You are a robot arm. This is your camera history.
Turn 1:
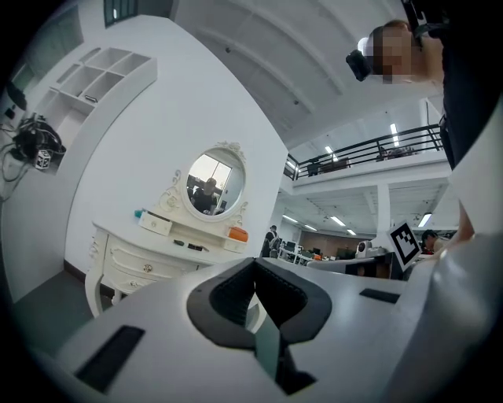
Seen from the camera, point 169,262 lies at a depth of 1.3 ft.
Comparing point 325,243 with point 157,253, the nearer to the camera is point 157,253.
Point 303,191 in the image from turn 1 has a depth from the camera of 11.1 ft.
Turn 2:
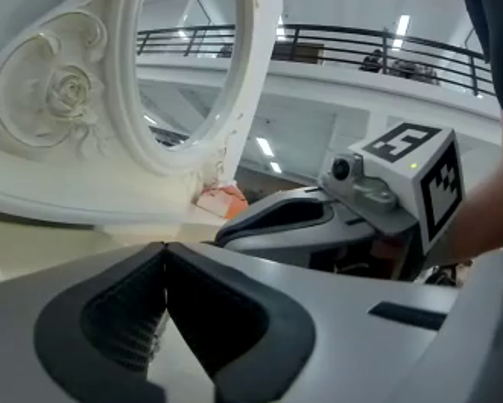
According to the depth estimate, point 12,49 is 0.3 ft from the camera.
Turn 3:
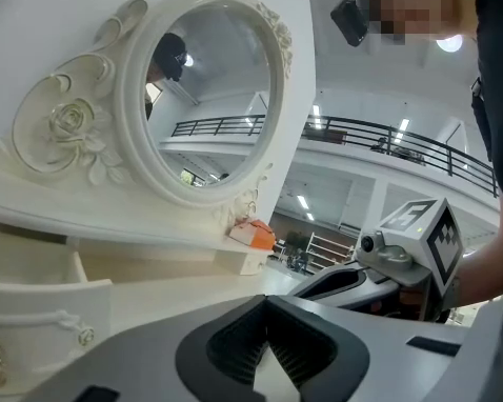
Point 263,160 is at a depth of 1.9 ft.
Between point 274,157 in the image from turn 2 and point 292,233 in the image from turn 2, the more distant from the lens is point 274,157 in the image from turn 2.
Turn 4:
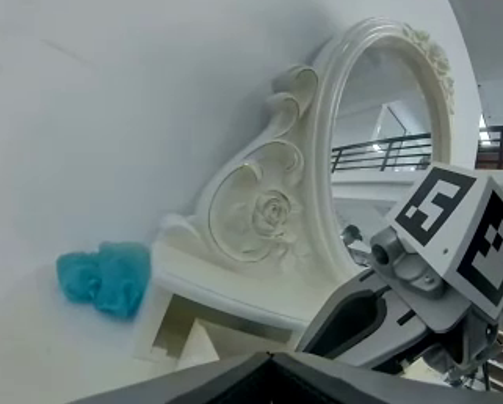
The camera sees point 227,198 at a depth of 1.0 ft.
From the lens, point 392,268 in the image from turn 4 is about 0.5 ft away.
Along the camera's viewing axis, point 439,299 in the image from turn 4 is 0.4 ft out.
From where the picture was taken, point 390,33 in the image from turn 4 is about 1.4 ft away.
